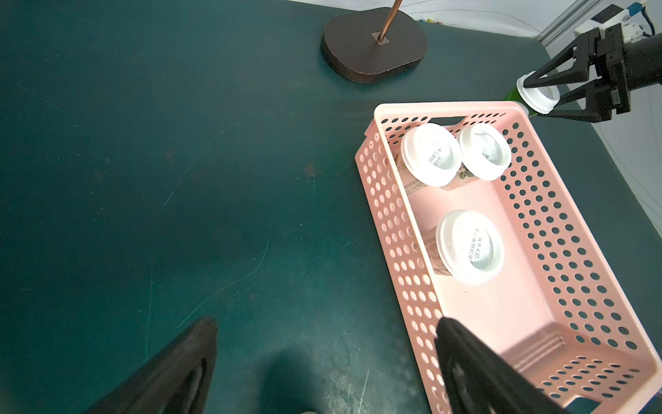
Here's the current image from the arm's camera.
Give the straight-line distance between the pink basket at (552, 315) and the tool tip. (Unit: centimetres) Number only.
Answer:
40.5
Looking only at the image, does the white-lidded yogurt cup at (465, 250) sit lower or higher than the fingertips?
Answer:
Higher
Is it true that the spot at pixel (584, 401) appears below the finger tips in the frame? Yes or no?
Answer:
Yes
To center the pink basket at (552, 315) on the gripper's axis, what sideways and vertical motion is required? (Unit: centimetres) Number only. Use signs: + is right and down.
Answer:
(31.7, 19.4)
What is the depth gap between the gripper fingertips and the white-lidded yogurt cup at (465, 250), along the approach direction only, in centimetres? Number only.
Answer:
12.6
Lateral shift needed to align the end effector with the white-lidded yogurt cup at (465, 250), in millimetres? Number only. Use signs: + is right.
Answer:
140
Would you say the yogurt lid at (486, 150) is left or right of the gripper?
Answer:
right
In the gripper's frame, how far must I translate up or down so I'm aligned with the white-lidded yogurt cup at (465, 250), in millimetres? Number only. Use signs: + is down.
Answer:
61
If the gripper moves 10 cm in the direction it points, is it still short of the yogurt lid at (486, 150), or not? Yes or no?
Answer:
Yes
